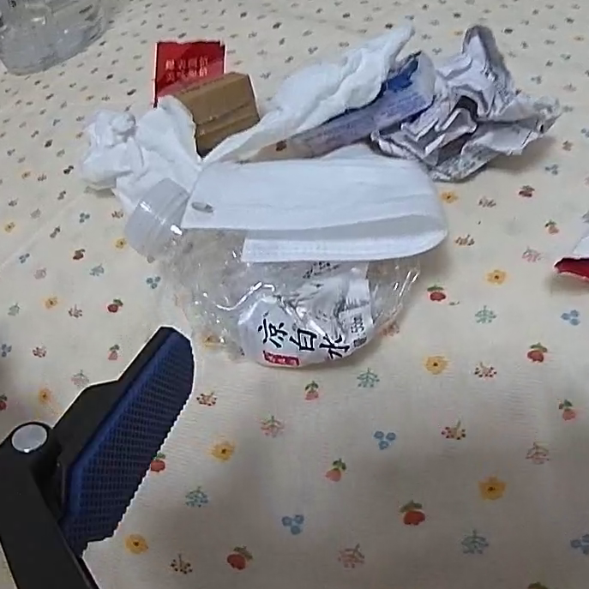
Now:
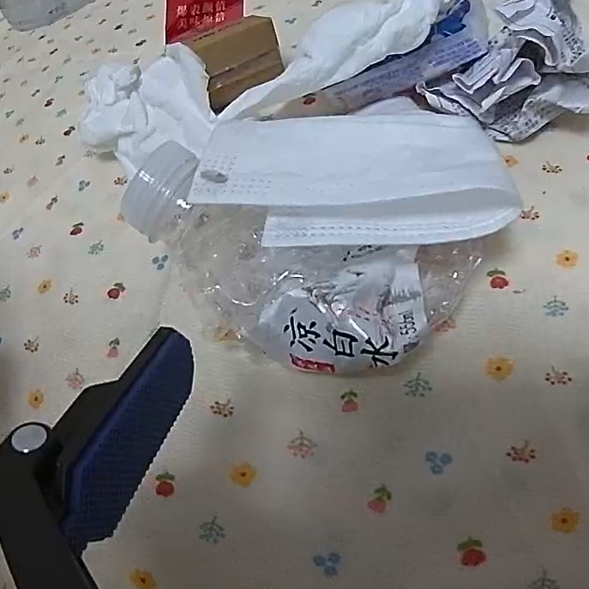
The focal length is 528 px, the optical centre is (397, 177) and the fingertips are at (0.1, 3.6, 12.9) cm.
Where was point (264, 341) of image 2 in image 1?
[242, 339]
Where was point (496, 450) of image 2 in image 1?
[433, 430]
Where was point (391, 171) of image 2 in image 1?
[347, 203]
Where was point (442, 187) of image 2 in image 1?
[386, 214]
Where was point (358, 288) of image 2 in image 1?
[318, 296]
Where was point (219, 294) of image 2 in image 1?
[207, 302]
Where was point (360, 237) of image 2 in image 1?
[320, 255]
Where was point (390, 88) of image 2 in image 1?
[349, 136]
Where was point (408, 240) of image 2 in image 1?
[359, 257]
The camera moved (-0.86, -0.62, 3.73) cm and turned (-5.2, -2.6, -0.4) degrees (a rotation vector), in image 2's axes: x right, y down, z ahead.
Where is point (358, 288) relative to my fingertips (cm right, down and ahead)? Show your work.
In image 1: (318, 296)
Lens distortion: small
With the camera's turn undone = (318, 296) rotated by (5.2, 2.6, 0.4) degrees = (343, 246)
Shift in y = 246 − 288 = -42 px
Pixels from centre = 246 − 177 = 69 px
Depth = (focal length × move down − pixels from centre × move ahead) / shift = (528 × (-0.62) − 69 × 3.73) / (-42) = (-327.36 − 257.37) / (-42) = -584.73 / (-42) = 13.9 cm
Right of the camera = (x − centre x) × depth / focal length = (358 − 397) × 13.9 / 528 = -1.0 cm
Down from the camera = (y − centre y) × depth / focal length = (288 − 177) × 13.9 / 528 = 2.9 cm
Offset = (right, down, depth) − fingertips = (-1.0, 2.9, 13.9) − (0.1, 3.6, 12.9) = (-1.1, -0.7, 1.0) cm
Between the fingers? maybe
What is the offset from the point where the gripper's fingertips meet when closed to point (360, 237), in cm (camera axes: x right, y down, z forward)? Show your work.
In image 1: (320, 255)
Lens distortion: small
With the camera's turn undone = (320, 255) rotated by (5.2, 2.6, 0.4) degrees = (345, 206)
Shift in y = 206 − 237 = -31 px
Pixels from centre = 206 − 177 = 29 px
Depth = (focal length × move down − pixels from centre × move ahead) / shift = (528 × (-0.62) − 29 × 3.73) / (-31) = (-327.36 − 108.17) / (-31) = -435.53 / (-31) = 14.0 cm
Right of the camera = (x − centre x) × depth / focal length = (360 − 397) × 14.0 / 528 = -1.0 cm
Down from the camera = (y − centre y) × depth / focal length = (237 − 177) × 14.0 / 528 = 1.6 cm
Offset = (right, down, depth) − fingertips = (-1.0, 1.6, 14.0) − (0.1, 3.6, 12.9) = (-1.1, -2.0, 1.1) cm
Between the fingers? no
